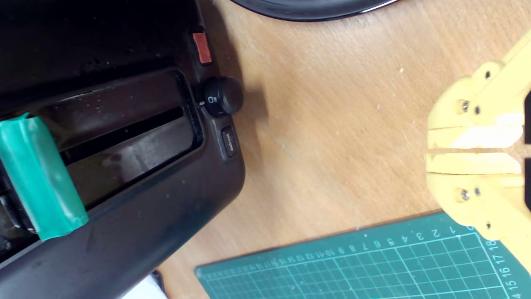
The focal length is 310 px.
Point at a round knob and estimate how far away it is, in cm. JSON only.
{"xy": [224, 91], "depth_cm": 27.4}
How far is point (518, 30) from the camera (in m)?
0.20
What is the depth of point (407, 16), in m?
0.24
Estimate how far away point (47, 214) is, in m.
0.15
